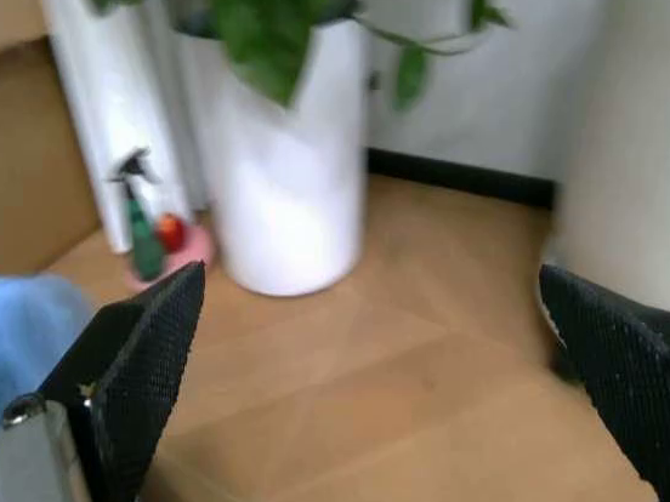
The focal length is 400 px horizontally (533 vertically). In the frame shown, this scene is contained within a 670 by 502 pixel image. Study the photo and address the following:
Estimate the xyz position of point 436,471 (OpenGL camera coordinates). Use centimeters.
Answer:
(15.3, -25.0, -58.2)

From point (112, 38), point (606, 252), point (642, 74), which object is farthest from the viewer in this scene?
point (112, 38)

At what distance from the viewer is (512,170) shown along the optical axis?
104.2 centimetres

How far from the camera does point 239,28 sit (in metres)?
0.555

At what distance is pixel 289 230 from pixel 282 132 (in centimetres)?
15.6

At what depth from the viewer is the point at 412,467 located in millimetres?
588

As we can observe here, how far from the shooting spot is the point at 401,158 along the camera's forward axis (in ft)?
3.829

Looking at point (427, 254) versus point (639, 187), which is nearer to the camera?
point (639, 187)

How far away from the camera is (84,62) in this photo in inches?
32.89

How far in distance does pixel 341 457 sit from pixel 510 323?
39.9 cm

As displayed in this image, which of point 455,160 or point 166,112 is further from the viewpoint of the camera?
point 455,160

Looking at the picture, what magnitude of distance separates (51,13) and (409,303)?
2.925 ft

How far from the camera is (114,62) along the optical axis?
0.846 metres

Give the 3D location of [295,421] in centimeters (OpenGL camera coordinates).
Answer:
(-6.8, -21.9, -65.7)

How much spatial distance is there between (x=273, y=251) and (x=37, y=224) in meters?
0.636

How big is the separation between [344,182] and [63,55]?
0.642m

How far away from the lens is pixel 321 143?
735mm

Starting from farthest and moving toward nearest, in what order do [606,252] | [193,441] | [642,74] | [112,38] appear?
[112,38]
[193,441]
[606,252]
[642,74]

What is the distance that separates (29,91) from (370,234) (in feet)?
2.768

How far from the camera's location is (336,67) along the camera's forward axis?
0.697 m

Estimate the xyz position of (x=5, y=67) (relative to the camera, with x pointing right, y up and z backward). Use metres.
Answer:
(-0.724, 0.302, -0.844)

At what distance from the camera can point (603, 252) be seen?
22.01 inches
